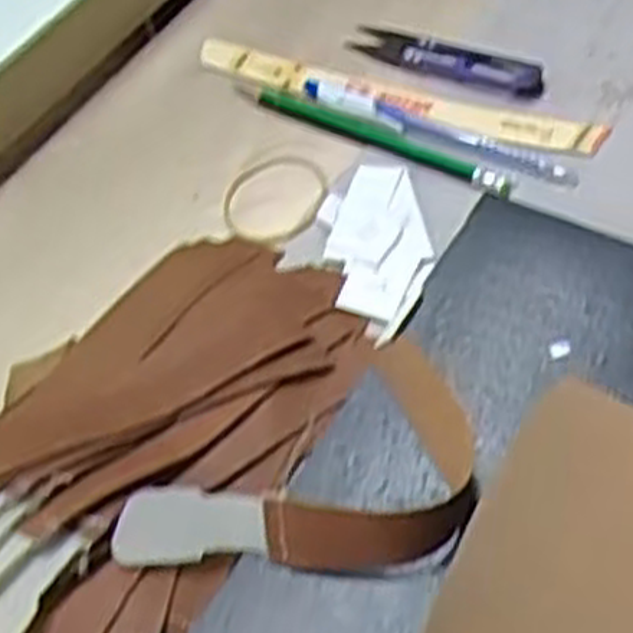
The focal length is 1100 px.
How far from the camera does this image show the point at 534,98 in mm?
502

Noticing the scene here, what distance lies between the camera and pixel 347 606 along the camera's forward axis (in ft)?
1.235

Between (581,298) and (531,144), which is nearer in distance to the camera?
(581,298)

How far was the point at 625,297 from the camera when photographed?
16.52 inches

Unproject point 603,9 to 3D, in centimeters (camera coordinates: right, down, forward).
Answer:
(14.2, -15.3, 53.5)

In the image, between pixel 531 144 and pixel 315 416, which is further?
pixel 531 144

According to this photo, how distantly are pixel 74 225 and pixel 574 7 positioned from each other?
26.2 cm

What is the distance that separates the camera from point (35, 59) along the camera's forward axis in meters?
0.542

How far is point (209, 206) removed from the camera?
50.3cm

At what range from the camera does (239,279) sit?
471mm

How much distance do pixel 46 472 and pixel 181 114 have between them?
0.208 meters

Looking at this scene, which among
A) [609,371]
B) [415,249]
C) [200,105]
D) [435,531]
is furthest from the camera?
[200,105]

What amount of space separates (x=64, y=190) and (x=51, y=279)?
0.043m

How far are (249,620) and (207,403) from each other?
0.087 meters

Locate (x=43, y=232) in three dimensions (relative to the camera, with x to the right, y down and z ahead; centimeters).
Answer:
(-12.1, -3.8, 50.4)

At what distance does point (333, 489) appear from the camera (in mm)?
398

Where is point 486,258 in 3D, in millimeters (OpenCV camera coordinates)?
(68, -23, 439)

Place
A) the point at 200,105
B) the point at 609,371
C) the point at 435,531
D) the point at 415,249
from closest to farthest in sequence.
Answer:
the point at 435,531 → the point at 609,371 → the point at 415,249 → the point at 200,105

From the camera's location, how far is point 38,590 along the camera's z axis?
0.375 metres

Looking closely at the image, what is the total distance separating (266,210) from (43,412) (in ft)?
0.444

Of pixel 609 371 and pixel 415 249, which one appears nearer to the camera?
pixel 609 371

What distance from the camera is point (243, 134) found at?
52.3 cm

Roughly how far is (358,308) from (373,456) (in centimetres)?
8.2
